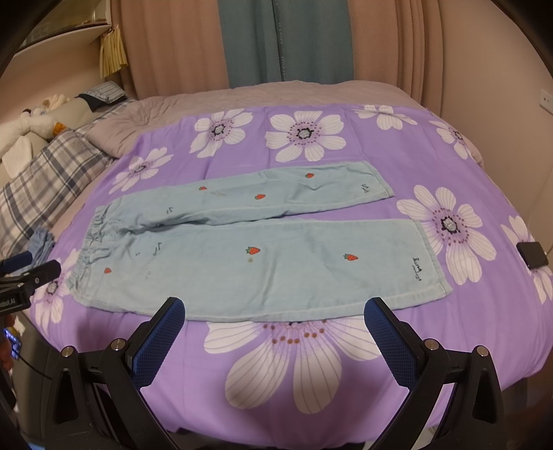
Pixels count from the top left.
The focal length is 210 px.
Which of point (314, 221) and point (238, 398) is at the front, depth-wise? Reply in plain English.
Point (238, 398) is closer.
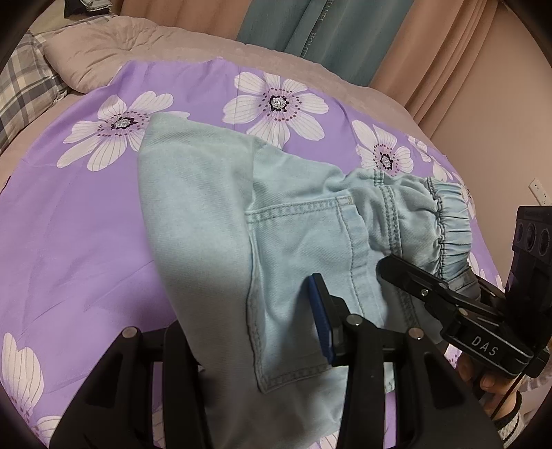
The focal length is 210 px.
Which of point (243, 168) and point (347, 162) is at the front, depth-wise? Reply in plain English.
Point (243, 168) is closer.
